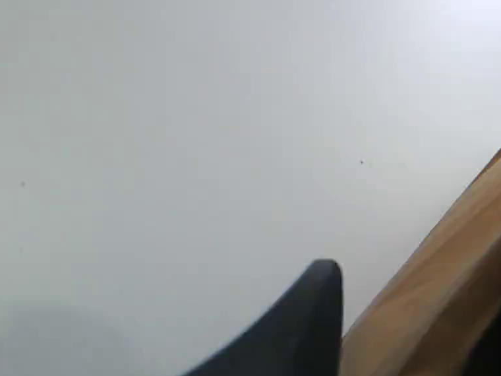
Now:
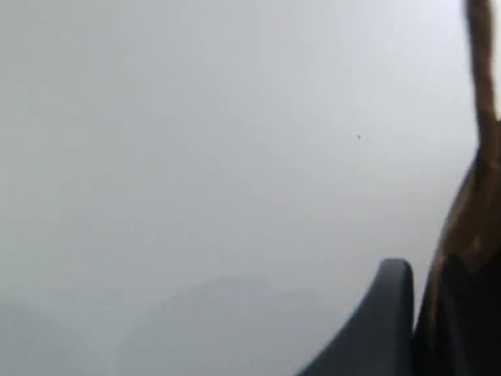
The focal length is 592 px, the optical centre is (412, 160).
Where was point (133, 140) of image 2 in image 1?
[156, 173]
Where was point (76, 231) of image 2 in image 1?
[107, 258]
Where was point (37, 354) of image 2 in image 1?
[76, 372]
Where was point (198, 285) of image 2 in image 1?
[220, 303]
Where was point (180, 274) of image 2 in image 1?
[202, 294]
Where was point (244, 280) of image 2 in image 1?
[262, 296]
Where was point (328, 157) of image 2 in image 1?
[335, 178]
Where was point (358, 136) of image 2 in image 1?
[363, 158]
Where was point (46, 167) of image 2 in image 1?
[79, 201]
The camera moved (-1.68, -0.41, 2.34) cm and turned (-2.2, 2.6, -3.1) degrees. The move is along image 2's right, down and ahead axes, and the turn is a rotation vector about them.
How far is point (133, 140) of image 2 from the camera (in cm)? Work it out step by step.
Same point in image 1: (156, 173)
Lens distortion: small
Without the rotation = (156, 173) rotated by (2.2, -2.6, 3.1) degrees = (124, 135)
Shift in x = 124 - 133 = -9 px, too small to triangulate
Estimated depth: about 33.2 cm
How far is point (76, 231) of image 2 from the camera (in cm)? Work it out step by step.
Same point in image 1: (107, 258)
Lens distortion: small
Without the rotation = (107, 258) rotated by (2.2, -2.6, 3.1) degrees = (69, 219)
Shift in y = 219 - 231 = -12 px
Pixels from centre = 219 - 160 = 59 px
Depth = (focal length * move down - pixels from centre * move ahead) / shift = (592 * (-0.41) - 59 * 2.34) / (-12) = (-242.72 - 138.06) / (-12) = -380.78 / (-12) = 31.7 cm
